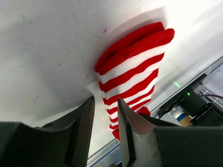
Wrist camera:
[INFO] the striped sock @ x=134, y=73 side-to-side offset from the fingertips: Right: 2.9 centimeters.
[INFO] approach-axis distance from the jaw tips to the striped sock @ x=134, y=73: 1.5 centimeters.
